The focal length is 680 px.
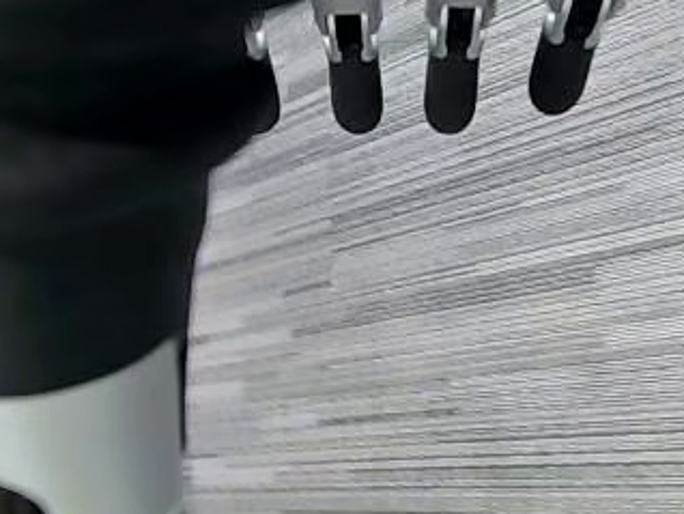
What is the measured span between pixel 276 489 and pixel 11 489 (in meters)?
0.814

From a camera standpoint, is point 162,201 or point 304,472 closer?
point 162,201

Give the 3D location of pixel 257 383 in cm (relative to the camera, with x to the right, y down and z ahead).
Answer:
(-11.2, 17.0, 89.4)

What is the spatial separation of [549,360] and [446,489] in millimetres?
177

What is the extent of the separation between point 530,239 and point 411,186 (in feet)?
0.547

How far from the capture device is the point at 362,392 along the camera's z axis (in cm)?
79.6

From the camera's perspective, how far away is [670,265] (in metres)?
0.628

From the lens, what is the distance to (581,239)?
0.680 m

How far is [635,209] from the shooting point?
656 millimetres

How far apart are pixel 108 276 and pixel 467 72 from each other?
115mm

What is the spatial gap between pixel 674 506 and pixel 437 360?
0.855 feet

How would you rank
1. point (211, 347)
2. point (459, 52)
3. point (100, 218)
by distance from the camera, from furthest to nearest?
1. point (211, 347)
2. point (459, 52)
3. point (100, 218)

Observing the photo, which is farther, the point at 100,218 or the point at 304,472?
the point at 304,472

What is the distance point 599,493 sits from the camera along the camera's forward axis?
62.9cm

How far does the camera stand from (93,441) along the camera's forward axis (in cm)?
7.2

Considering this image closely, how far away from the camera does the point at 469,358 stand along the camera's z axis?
0.728 meters

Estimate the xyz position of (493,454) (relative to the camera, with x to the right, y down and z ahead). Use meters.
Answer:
(0.157, 0.203, 0.694)

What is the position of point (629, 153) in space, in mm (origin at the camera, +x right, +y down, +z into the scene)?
(283, -101, 668)

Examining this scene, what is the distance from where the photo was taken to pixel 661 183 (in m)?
0.646

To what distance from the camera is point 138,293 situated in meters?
0.067

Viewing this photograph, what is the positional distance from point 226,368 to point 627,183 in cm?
56.3

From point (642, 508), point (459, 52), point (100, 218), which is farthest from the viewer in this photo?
point (642, 508)

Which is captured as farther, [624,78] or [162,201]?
[624,78]
